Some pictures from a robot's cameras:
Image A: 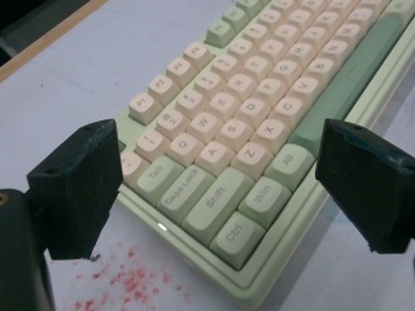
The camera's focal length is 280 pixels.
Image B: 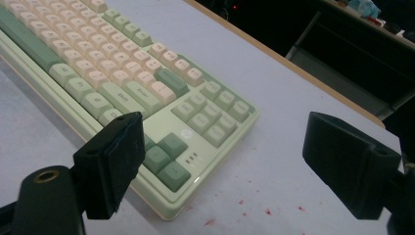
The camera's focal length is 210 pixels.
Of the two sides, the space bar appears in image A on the right.
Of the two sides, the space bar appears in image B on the left.
